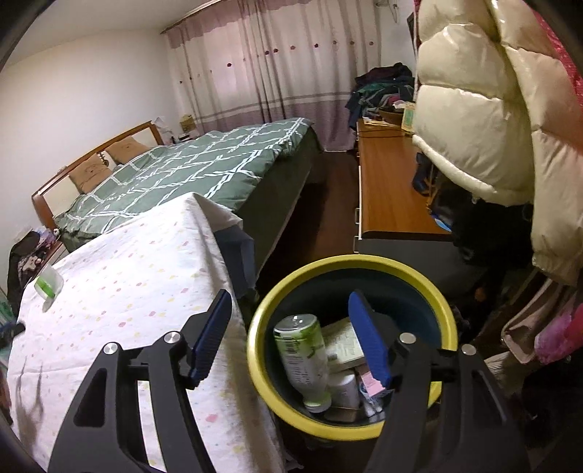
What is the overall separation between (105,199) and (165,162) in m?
0.634

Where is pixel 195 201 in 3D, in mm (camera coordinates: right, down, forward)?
(-174, -67, 383)

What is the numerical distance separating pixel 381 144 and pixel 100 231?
1.583 m

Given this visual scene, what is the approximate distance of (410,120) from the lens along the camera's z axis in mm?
1167

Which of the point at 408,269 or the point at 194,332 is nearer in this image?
the point at 194,332

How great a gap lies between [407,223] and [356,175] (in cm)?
174.3

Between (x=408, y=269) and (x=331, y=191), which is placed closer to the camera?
(x=408, y=269)

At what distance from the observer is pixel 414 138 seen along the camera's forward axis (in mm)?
369

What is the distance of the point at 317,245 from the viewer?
1450 millimetres

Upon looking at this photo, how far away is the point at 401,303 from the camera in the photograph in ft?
0.896

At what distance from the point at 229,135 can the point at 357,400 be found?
2091mm

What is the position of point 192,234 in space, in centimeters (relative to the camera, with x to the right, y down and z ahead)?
(-14.5, -0.6, 31.2)

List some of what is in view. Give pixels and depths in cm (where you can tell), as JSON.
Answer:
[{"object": "yellow-rimmed bin", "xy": [426, 287], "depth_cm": 23.1}, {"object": "cream puffer jacket", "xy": [485, 120]}, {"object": "dotted cloth", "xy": [146, 277], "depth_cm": 25.9}, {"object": "green-and-white bottle", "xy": [302, 357], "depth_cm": 24.0}]

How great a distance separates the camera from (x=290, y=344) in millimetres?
241

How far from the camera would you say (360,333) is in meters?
0.096

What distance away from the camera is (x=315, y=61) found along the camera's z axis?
2.030m

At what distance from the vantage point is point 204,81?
2.433 meters

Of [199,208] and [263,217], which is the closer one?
[199,208]
